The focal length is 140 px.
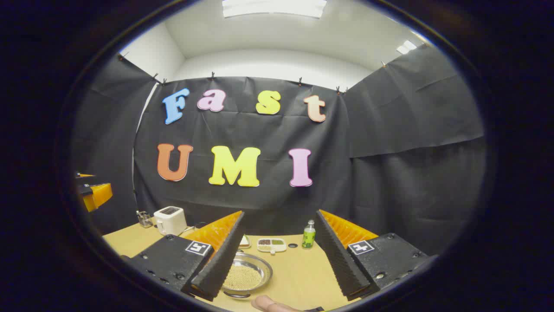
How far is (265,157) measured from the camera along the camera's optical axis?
1016 mm

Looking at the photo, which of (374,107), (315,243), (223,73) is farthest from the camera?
(223,73)

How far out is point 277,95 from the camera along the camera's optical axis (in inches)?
45.79

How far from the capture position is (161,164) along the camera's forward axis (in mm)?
766

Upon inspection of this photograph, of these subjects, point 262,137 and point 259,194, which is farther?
point 262,137

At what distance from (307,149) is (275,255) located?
829 mm

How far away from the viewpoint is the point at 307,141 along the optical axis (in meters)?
1.07

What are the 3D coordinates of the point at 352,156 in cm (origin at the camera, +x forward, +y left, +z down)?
(102.2, -60.3, -2.8)

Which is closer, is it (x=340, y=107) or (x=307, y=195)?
(x=307, y=195)

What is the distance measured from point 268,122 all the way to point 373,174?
90.9 centimetres

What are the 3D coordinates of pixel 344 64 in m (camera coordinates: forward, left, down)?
(1.396, -0.966, -1.568)

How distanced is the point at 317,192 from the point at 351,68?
198.3 cm

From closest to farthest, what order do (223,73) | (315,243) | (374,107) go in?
(315,243), (374,107), (223,73)

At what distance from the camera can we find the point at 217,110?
3.315ft

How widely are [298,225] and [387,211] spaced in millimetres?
644

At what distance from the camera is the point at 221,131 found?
3.301 ft

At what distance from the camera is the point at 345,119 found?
1.13 meters

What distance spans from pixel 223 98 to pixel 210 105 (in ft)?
0.45

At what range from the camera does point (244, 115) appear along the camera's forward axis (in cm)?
107.4

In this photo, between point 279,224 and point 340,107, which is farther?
point 340,107

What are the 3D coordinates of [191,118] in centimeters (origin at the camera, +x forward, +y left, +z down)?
(91.6, 69.3, -37.0)

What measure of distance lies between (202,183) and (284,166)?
24.02 inches

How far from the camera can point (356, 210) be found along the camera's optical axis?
2.793ft
